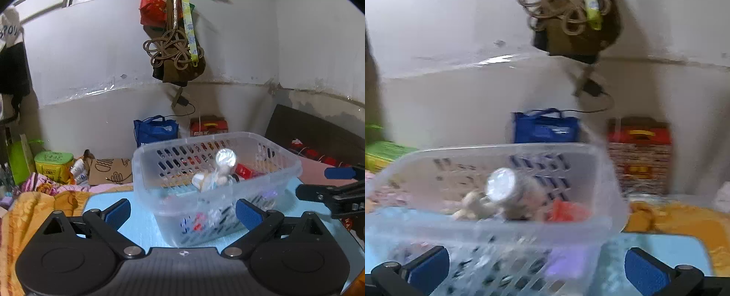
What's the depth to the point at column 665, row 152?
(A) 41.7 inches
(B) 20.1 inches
(A)
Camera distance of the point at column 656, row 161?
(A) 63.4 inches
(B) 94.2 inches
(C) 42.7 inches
(C)
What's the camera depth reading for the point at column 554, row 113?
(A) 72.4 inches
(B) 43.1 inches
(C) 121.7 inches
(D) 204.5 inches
(B)
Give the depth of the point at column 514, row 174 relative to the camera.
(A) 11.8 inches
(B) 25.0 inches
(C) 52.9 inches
(A)
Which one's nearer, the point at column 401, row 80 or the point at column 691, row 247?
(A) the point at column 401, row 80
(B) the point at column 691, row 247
(B)
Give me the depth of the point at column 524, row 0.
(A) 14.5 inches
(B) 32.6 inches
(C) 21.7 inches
(B)
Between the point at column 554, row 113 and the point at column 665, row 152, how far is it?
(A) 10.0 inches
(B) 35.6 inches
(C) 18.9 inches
(C)
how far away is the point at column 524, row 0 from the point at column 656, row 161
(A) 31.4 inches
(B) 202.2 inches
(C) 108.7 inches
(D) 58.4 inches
(A)
